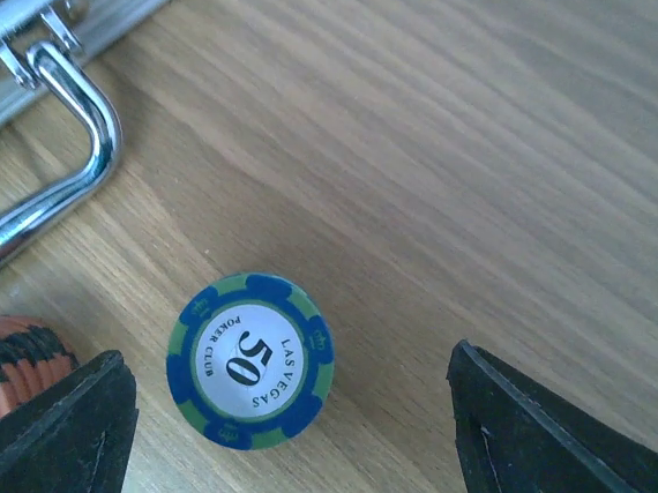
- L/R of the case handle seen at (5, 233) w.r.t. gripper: left
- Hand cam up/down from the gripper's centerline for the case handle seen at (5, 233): up
